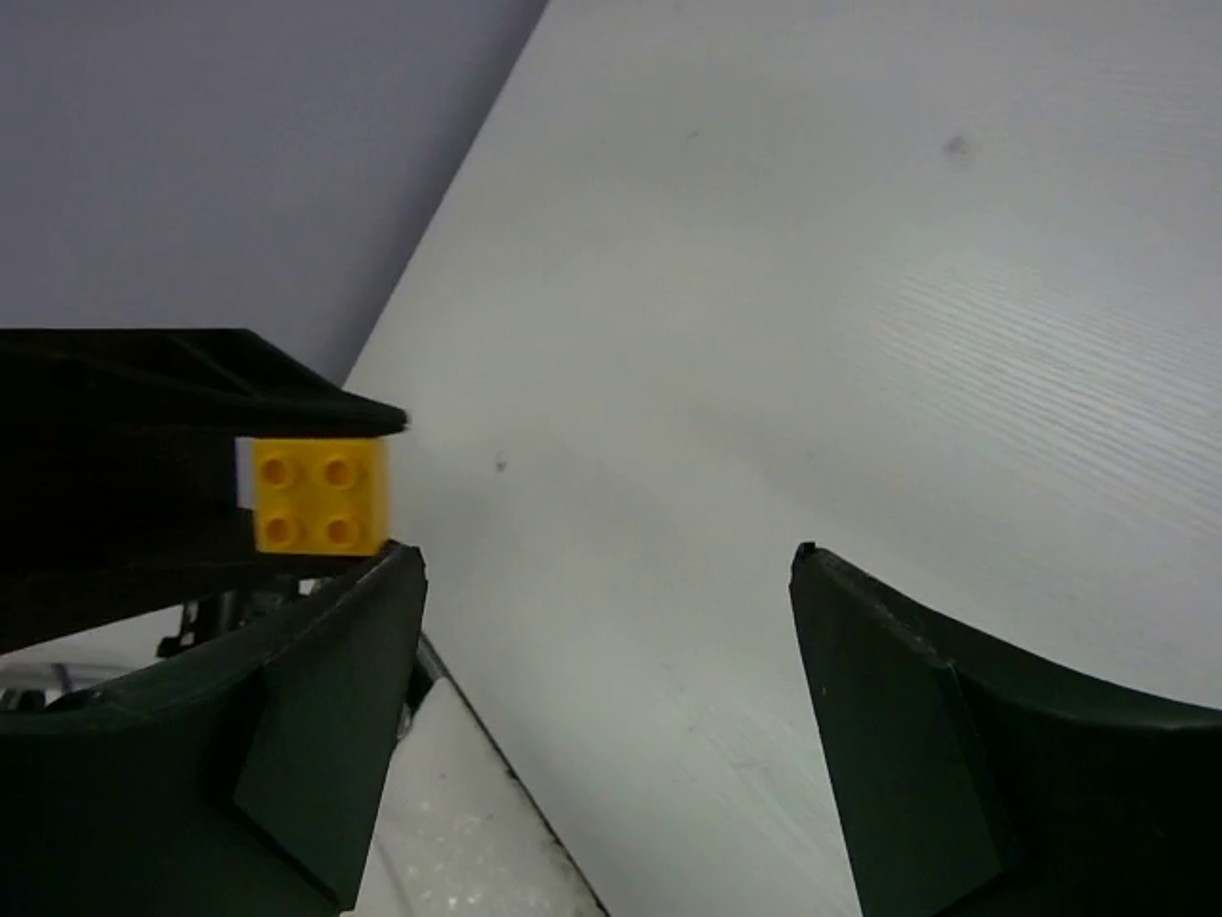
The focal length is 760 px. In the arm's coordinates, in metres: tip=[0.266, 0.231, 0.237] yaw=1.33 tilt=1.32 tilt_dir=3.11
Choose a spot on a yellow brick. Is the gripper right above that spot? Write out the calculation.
Yellow brick: at (319, 488)
Where the gripper would land: (967, 668)
Gap right in the image ~ -0.083 m
Gap up in the image ~ 0.030 m
Image right, in the arm's axes = (cos(yaw), sin(yaw)) = (cos(1.33), sin(1.33)) = (0.238, 0.971)
Image up, in the arm's axes = (-sin(yaw), cos(yaw)) = (-0.971, 0.238)
Move = gap right * image right + gap up * image up = -0.083 * (0.238, 0.971) + 0.030 * (-0.971, 0.238) = (-0.049, -0.073) m
New position = tip + move = (0.266, 0.231) + (-0.049, -0.073) = (0.217, 0.158) m
Length of the move = sqrt((-0.049)**2 + (-0.073)**2) = 0.088 m
Lined up (within 0.02 m)? 0.088 >= 0.02, so no
